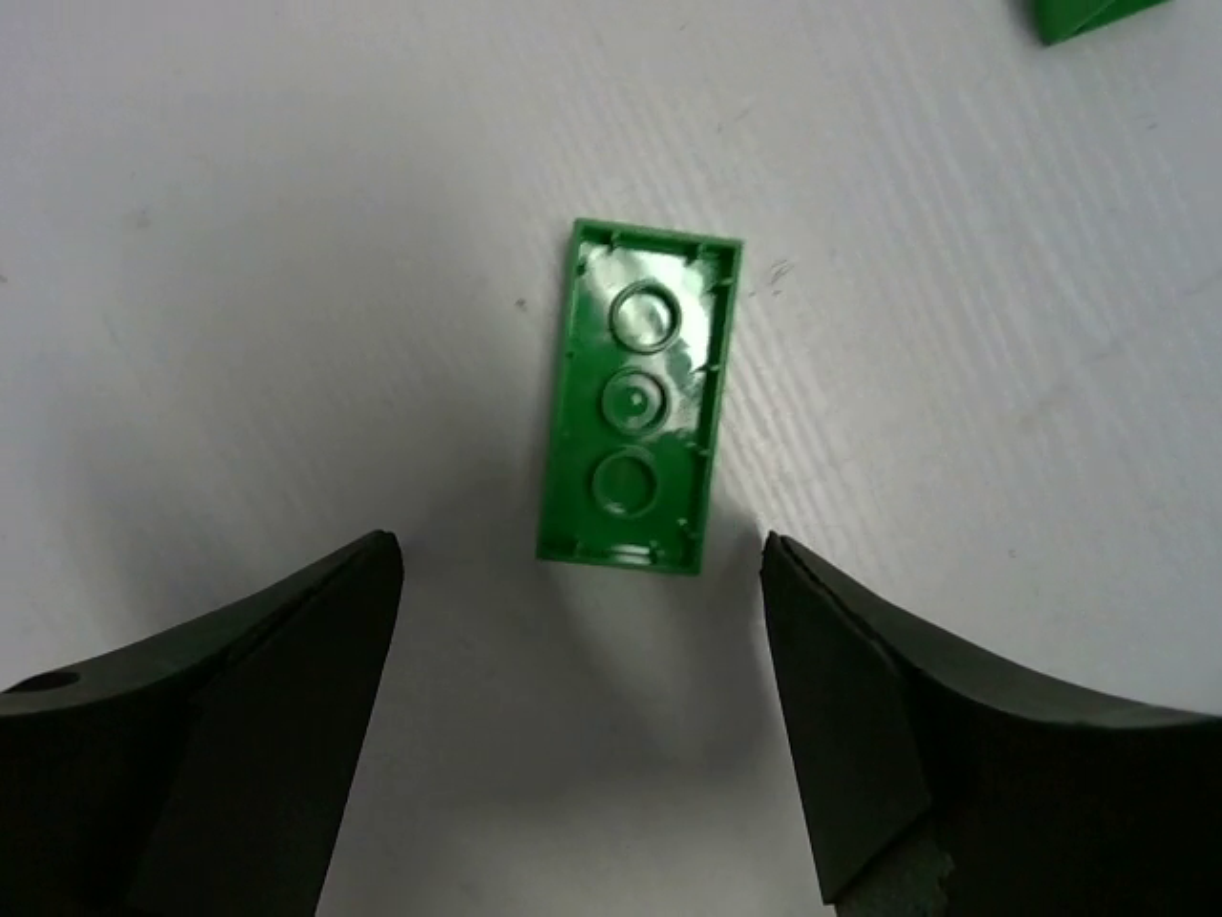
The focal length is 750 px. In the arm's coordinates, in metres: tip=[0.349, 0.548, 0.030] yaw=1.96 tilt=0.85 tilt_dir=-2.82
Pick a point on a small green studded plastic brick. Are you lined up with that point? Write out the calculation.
Small green studded plastic brick: pixel (652, 291)
Where the gripper would land if lowered vertically: (580, 553)
Error right in the picture ≈ 0.014 m
Error up in the picture ≈ 0.052 m
Picture right, in the arm's axes = (cos(yaw), sin(yaw)) = (cos(1.96), sin(1.96)) = (-0.379, 0.925)
Picture up, in the arm's axes = (-sin(yaw), cos(yaw)) = (-0.925, -0.379)
Move = error right × picture right + error up × picture up = 0.014 × (-0.379, 0.925) + 0.052 × (-0.925, -0.379) = (-0.053, -0.007) m
Goal = tip + move = (0.349, 0.548) + (-0.053, -0.007) = (0.296, 0.541) m
Length of the move = √((-0.053)² + (-0.007)²) = 0.053 m
Lined up (within 0.02 m)? 0.053 ≥ 0.02, so no
